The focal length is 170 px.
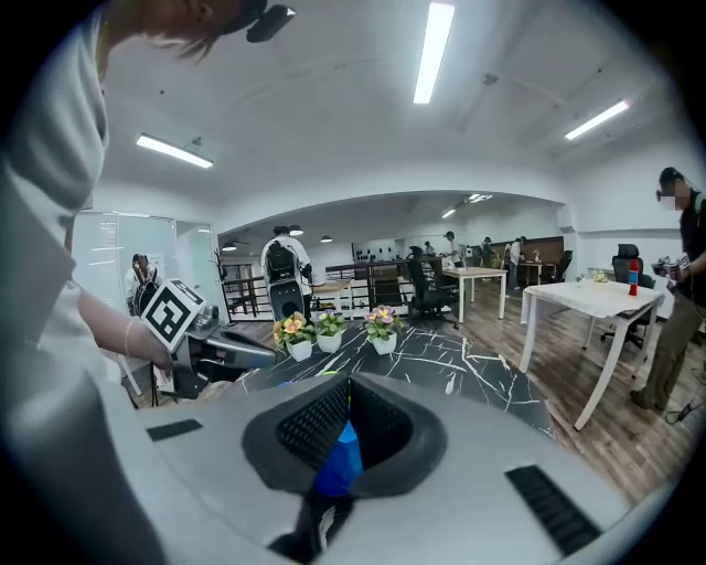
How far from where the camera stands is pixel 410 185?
2338 mm

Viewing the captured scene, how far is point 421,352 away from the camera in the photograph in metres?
0.487

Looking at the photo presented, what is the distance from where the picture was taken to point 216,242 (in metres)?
2.899

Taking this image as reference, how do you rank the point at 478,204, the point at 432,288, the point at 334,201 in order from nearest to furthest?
the point at 432,288, the point at 334,201, the point at 478,204

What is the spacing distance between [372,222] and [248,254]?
3580 millimetres

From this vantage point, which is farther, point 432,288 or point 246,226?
point 246,226

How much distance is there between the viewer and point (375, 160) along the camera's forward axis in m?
2.267

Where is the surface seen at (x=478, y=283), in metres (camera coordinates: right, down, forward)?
(3.513, -0.194, 4.019)

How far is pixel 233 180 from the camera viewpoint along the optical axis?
8.339 feet

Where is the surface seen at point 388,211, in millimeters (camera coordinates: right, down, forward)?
(947, -2041, 4040)

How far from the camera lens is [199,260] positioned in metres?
2.863

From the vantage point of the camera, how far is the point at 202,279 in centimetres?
294.6

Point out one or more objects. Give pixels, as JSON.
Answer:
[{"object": "blue cup", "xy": [337, 464]}]

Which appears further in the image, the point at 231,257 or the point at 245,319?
the point at 231,257

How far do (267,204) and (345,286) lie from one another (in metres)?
2.136

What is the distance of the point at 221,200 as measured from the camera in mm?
2690

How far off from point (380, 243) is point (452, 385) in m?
4.226

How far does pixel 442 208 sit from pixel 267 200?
14.117 ft
